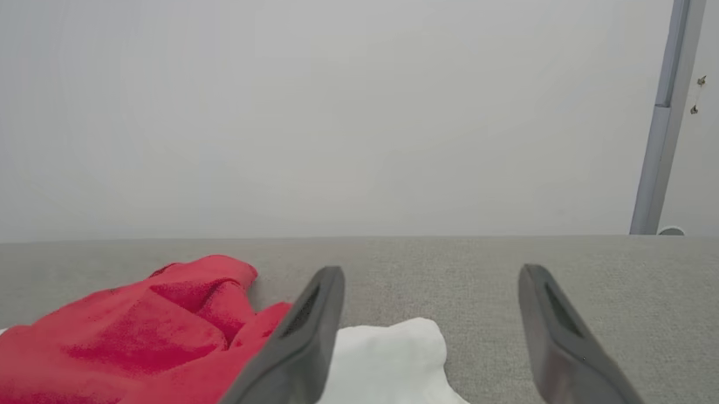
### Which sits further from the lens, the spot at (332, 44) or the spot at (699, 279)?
spot at (332, 44)

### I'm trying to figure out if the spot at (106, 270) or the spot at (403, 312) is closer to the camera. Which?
spot at (403, 312)

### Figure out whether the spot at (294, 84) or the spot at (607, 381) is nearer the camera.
spot at (607, 381)

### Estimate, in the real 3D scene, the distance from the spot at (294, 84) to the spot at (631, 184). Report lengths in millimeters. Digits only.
453

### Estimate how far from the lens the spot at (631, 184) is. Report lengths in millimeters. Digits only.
525

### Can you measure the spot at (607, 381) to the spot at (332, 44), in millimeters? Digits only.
506

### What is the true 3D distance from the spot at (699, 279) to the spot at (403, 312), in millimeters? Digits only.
241

